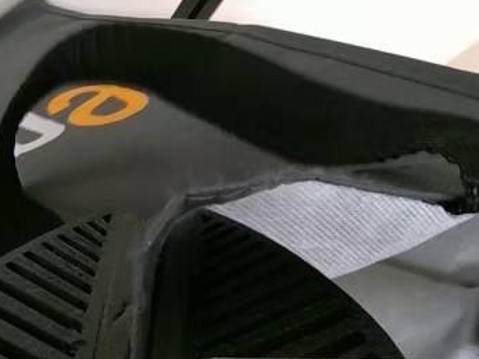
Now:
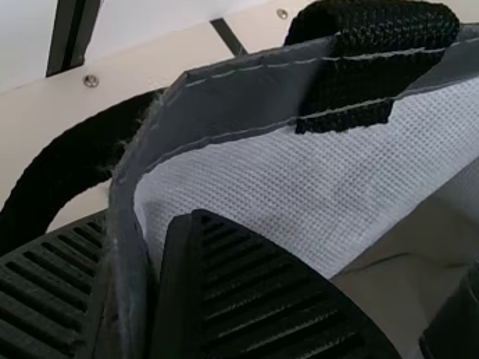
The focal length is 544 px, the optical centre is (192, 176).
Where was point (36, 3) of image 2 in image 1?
[156, 14]
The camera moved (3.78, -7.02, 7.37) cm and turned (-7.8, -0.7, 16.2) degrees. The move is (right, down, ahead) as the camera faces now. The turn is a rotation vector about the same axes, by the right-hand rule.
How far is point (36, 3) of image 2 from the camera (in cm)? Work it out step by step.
Same point in image 1: (156, 14)
Lens distortion: small
With the camera's turn undone = (156, 14) rotated by (7.8, 0.7, -16.2) degrees = (104, -53)
Parallax in x = 104 - 36 = 68 px
Pixels from centre = 104 - 192 = -88 px
Depth = (focal length * move right - pixels from centre * move ahead) / parallax = (544 * 3.78 - (-88) * 7.37) / 68 = (2056.32 - (-648.56)) / 68 = 2704.88 / 68 = 39.8 cm
